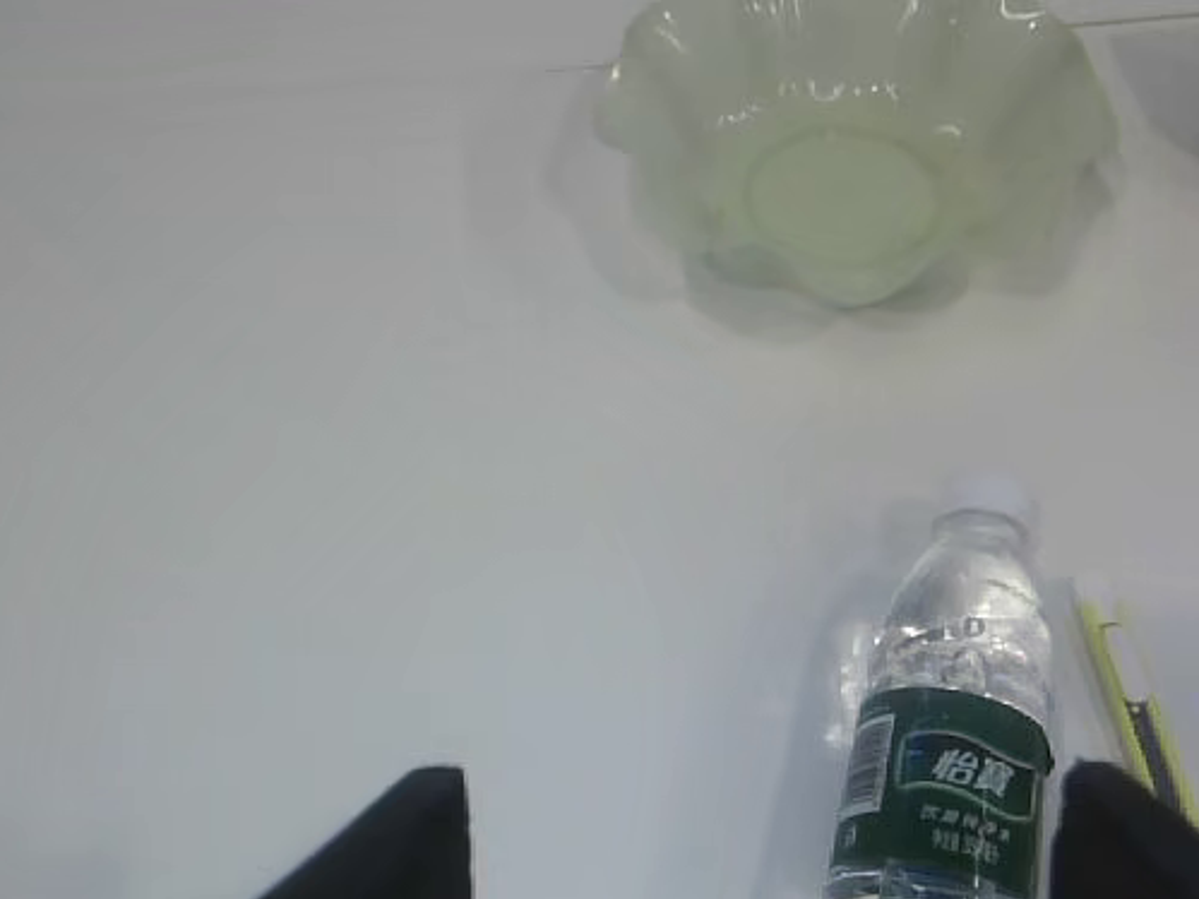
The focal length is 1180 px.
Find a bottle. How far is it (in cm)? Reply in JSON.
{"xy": [938, 840], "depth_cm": 33.0}
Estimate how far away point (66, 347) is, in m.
0.501
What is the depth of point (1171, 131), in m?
0.576
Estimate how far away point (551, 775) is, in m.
0.401
